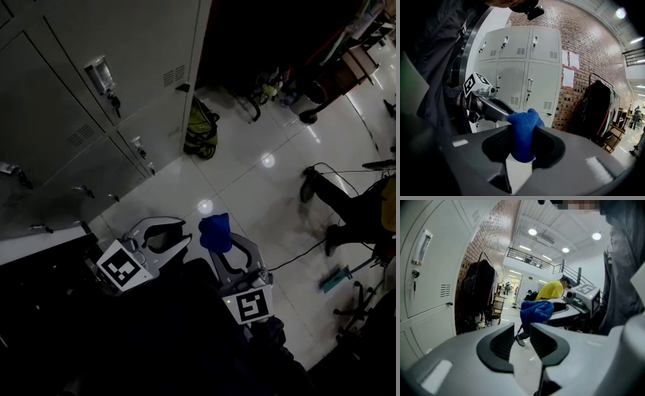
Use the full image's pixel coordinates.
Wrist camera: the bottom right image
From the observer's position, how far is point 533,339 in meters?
0.104

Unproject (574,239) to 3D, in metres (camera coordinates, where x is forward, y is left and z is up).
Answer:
(2.240, -2.896, 3.096)

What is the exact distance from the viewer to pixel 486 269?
104.4 centimetres

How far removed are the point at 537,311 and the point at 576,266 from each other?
16.093 feet

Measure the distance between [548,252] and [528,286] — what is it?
2.904 m

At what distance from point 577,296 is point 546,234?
4.392 metres

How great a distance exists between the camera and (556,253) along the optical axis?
3.678 m

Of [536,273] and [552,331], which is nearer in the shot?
[552,331]

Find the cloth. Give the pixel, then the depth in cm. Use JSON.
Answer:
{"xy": [536, 310], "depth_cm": 13.1}

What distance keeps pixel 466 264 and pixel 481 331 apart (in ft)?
3.894

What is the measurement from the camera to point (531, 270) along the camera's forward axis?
414.1 centimetres

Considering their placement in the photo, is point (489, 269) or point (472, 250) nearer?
point (472, 250)

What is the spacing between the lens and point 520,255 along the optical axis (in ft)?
13.165

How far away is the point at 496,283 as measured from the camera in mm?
1401

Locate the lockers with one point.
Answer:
(425, 274)

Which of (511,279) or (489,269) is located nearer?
(489,269)

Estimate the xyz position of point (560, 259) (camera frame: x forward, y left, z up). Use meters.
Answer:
(3.884, -2.738, 2.766)

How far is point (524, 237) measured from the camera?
3.102 m

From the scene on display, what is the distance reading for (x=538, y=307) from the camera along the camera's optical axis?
138 millimetres
